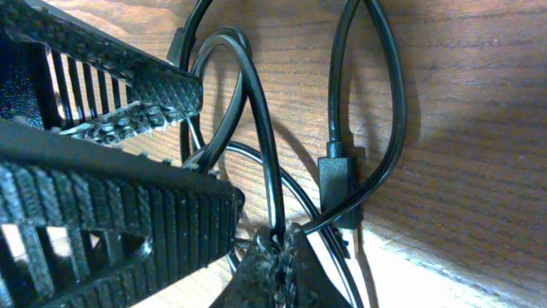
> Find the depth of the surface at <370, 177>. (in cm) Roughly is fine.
10 centimetres
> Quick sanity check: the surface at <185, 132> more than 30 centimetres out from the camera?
Nope
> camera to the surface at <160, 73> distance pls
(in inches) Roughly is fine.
4 inches
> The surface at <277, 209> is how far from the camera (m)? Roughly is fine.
0.08 metres
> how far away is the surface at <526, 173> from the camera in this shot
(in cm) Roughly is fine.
8 centimetres
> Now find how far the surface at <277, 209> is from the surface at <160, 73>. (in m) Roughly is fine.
0.07 metres
